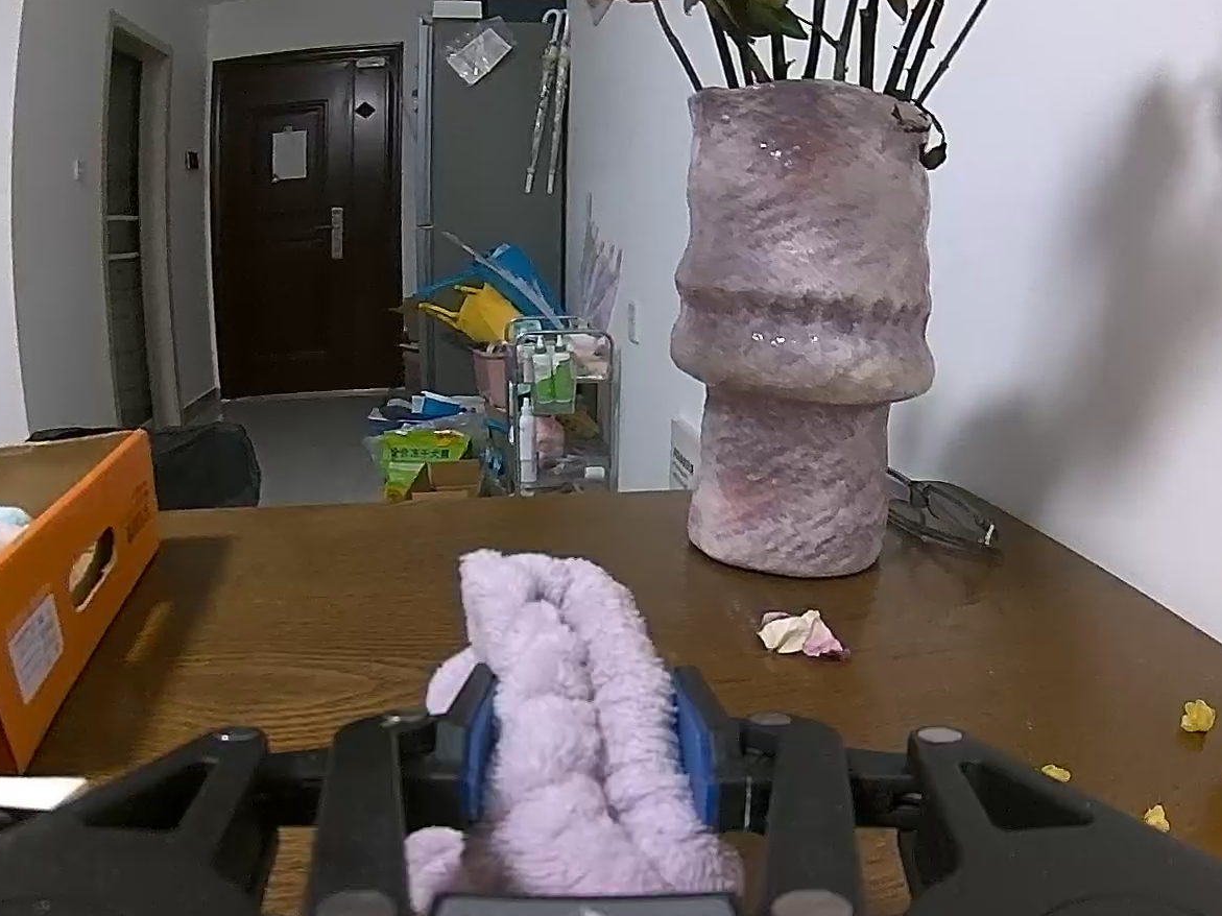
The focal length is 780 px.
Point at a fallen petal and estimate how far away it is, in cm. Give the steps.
Position in the image: (800, 634)
Edge pixels: (758, 629), (836, 636)
Size in the image = sqrt((836 - 758)**2 + (636 - 629)**2) = 78 px
Real size ~ 3.2 cm
Distance = focal length * real size / size in the image = 780 * 3.2 / 78 = 32.0 cm
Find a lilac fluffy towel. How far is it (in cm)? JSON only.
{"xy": [566, 666], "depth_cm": 12.5}
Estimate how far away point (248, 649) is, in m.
0.300
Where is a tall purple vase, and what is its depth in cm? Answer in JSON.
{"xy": [800, 363], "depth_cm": 32.7}
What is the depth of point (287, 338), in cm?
432.3
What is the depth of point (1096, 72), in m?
0.338
